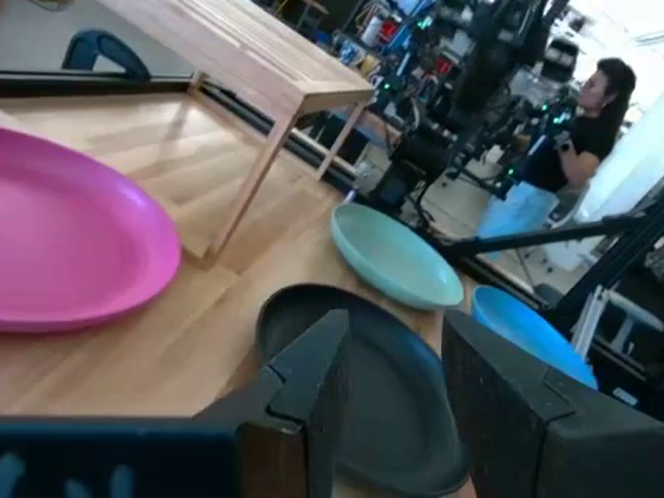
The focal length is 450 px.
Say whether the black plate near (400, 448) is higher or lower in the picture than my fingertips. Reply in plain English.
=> In the picture, the black plate near (400, 448) appears lower than the fingertips.
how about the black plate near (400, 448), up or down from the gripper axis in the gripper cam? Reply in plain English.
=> Down in the wrist-cam view.
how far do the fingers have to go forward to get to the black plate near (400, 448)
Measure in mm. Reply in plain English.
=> 157 millimeters.
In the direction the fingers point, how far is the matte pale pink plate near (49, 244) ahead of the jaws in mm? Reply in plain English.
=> Roughly 184 millimeters.
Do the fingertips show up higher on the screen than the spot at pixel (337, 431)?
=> Yes.
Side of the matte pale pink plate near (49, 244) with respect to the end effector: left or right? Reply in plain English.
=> left
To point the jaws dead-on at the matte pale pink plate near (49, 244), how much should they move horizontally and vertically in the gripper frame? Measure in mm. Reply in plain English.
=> Move 220 millimeters left and 40 millimeters down.
